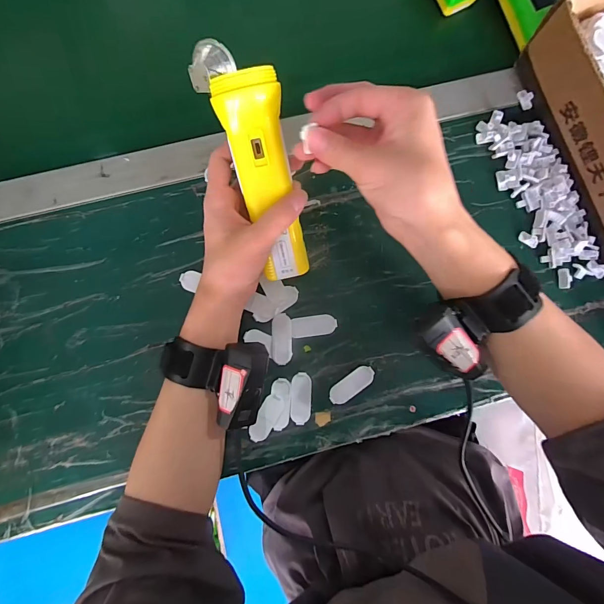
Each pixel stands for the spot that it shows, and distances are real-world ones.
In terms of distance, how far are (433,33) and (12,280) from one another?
53.3cm

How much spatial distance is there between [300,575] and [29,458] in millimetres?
321

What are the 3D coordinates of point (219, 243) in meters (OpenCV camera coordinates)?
(-0.067, -0.048, 0.282)

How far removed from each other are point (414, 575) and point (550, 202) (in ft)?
1.261

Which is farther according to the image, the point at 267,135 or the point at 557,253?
the point at 557,253

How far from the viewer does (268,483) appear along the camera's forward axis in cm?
48.8

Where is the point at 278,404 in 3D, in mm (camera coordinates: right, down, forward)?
(-23, 102, 349)

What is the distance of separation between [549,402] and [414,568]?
0.632ft

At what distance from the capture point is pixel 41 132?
0.514 meters

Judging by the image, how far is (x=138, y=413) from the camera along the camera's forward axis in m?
0.345

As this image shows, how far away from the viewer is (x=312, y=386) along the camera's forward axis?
0.355 meters

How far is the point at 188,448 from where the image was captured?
295 mm

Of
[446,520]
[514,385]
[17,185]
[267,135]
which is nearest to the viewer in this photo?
[267,135]

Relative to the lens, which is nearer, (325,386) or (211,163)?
(211,163)

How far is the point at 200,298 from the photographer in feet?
0.970

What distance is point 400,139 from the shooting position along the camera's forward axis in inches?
8.89

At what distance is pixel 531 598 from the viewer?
253 mm

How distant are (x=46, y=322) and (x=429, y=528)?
46.6cm

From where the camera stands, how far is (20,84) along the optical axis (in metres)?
0.474

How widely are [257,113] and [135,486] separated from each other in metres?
0.308

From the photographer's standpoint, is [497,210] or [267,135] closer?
[267,135]

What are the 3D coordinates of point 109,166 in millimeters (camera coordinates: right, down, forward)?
(-195, -137, 348)

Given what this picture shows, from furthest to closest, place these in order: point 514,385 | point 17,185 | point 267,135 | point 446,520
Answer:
point 446,520, point 17,185, point 514,385, point 267,135
